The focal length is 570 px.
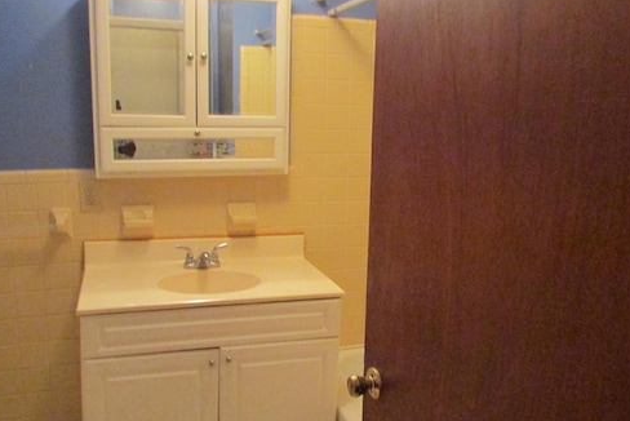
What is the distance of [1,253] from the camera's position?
2104 mm

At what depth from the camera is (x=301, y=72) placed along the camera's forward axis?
7.78 feet

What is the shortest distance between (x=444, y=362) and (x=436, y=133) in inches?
14.0

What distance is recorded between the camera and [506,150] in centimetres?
73

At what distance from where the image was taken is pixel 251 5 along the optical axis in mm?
2244

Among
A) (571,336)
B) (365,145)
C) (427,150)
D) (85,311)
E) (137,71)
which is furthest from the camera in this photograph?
(365,145)

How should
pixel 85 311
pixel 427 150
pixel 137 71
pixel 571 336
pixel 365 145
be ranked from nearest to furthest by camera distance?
pixel 571 336, pixel 427 150, pixel 85 311, pixel 137 71, pixel 365 145

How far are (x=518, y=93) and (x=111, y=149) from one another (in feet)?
5.67

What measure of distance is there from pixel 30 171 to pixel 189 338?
0.88m

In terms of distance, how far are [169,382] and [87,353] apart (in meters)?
0.29

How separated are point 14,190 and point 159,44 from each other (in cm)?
76

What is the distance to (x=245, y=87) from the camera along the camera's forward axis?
7.47ft

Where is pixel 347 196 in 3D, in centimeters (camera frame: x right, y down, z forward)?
(15, -6, 253)

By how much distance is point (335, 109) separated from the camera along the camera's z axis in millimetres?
2445

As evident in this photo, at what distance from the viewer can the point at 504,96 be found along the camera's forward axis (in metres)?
0.73

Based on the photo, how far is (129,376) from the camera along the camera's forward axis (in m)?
1.87

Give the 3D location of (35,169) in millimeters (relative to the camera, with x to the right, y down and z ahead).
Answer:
(-1040, -151, 2114)

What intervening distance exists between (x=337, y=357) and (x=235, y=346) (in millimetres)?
390

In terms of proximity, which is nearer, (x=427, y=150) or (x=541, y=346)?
(x=541, y=346)

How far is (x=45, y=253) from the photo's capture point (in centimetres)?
215

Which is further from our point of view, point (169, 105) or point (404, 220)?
point (169, 105)

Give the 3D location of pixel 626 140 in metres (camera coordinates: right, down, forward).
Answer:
(0.31, -0.07, 0.56)
